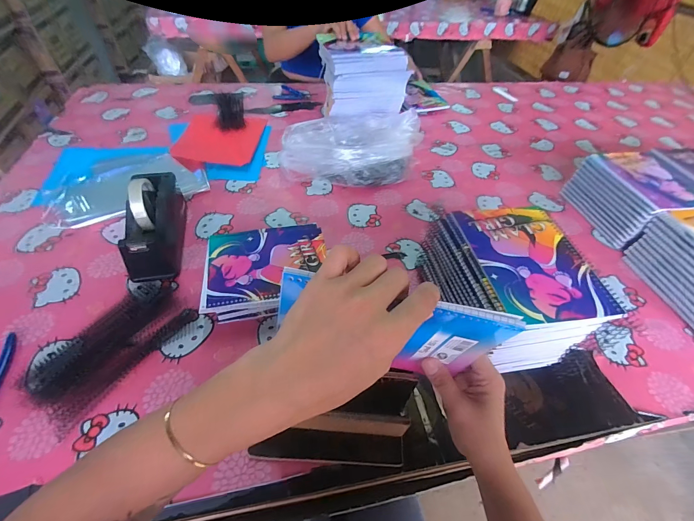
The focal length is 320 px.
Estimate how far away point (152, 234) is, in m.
0.545
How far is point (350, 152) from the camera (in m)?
0.752
